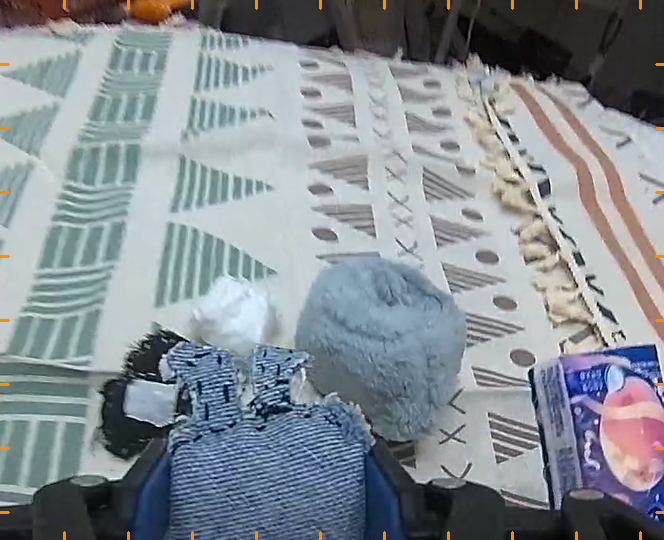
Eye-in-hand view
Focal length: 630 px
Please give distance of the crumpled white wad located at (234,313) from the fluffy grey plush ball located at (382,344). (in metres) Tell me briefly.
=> About 0.09 metres, straight-line.
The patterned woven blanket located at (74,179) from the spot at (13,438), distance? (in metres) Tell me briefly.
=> approx 0.21 metres
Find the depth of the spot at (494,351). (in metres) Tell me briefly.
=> I'd estimate 0.38 metres.
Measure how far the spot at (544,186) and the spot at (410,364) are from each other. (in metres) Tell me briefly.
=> Around 0.29 metres, point to point.
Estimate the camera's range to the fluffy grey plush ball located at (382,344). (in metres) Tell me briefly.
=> Depth: 0.28 metres.
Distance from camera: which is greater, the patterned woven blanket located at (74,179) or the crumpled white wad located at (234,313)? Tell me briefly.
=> I'd go with the patterned woven blanket.
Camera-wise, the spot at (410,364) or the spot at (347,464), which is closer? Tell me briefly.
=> The closer one is the spot at (347,464).
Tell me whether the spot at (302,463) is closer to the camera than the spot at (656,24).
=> Yes
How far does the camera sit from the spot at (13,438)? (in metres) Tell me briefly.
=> The spot at (13,438) sits about 0.29 metres away.
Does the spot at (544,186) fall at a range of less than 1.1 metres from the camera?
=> Yes
